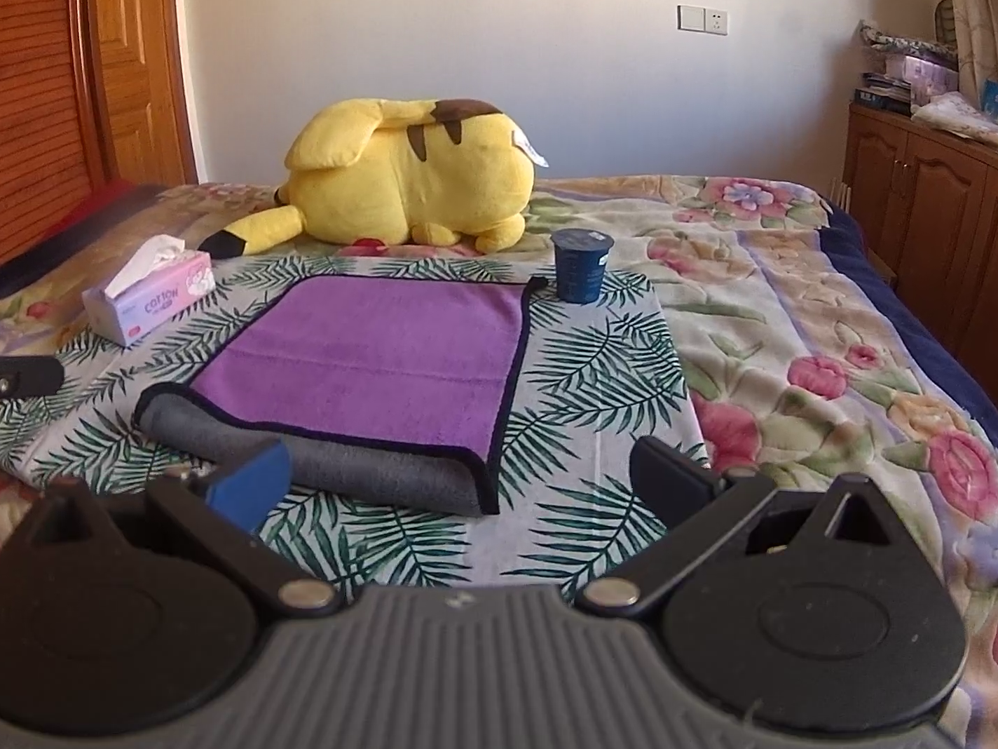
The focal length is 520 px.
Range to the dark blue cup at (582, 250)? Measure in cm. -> 50.9 centimeters
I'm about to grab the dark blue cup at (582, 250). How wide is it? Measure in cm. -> 5.2 centimeters
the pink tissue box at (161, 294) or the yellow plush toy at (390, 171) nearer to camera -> The pink tissue box
